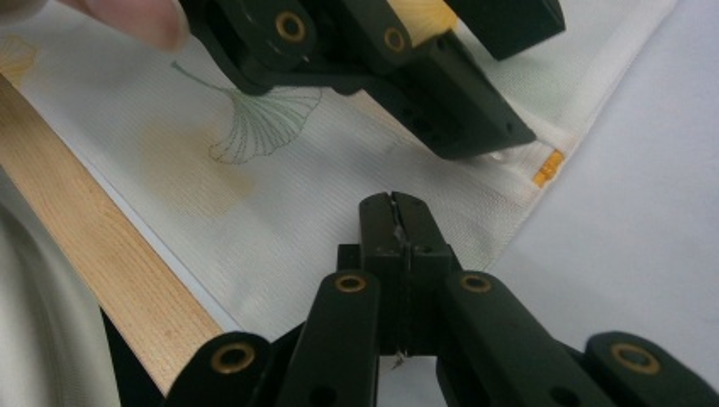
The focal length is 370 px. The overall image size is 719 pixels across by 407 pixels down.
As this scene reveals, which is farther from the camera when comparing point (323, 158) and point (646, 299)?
point (323, 158)

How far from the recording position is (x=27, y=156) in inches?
6.84

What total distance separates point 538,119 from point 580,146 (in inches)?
0.62

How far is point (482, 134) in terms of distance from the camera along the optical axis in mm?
105

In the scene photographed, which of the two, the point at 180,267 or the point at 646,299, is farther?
the point at 180,267

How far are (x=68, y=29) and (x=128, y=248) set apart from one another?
0.361ft

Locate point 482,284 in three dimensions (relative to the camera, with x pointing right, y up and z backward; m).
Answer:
(0.022, -0.015, -0.066)

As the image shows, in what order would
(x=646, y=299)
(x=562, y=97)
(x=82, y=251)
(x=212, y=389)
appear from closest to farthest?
(x=212, y=389) < (x=646, y=299) < (x=562, y=97) < (x=82, y=251)

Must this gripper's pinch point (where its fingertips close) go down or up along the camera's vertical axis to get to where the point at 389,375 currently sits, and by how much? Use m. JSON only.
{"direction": "down", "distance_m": 0.040}

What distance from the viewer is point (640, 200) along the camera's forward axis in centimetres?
10.6

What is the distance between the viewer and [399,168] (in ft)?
0.42

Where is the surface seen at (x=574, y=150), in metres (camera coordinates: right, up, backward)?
(0.066, 0.016, -0.113)

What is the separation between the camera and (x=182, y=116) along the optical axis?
0.14m

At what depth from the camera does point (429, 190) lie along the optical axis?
0.12 meters

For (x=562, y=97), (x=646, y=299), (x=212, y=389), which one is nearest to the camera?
(x=212, y=389)

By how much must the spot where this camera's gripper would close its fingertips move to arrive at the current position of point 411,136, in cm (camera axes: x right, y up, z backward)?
(0.9, 3.0, -1.6)

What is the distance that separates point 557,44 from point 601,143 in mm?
40

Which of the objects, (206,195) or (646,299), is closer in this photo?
(646,299)

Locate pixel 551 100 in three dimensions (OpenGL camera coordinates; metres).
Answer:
(0.063, 0.033, -0.119)

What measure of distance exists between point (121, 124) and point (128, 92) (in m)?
0.02

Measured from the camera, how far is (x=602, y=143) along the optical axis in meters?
0.11

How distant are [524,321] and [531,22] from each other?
95 mm

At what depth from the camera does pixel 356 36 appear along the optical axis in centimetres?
8.4

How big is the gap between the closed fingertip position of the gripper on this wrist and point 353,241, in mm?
14

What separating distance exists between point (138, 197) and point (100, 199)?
39mm

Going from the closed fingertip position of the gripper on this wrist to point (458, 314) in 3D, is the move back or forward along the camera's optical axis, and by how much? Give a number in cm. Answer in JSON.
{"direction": "back", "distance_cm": 5.4}

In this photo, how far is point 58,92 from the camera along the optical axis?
0.512 ft
